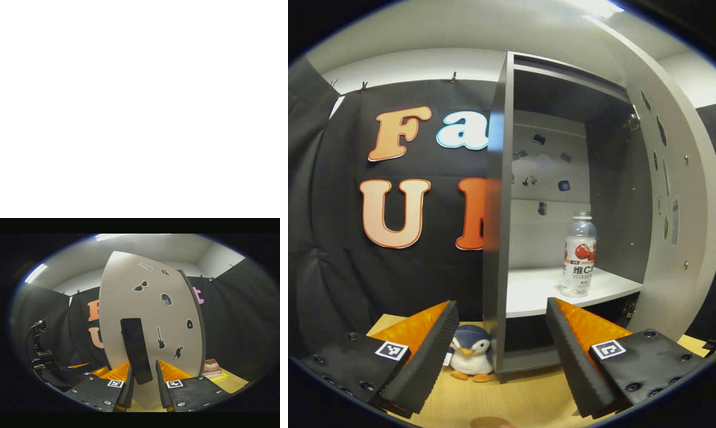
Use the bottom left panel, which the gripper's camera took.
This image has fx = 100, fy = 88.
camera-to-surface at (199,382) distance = 5 centimeters
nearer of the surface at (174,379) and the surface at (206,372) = The surface at (174,379)
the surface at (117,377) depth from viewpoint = 8 centimeters
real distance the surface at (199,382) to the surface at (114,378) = 8 centimeters
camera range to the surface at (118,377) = 8 centimeters
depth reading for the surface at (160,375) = 8 centimeters
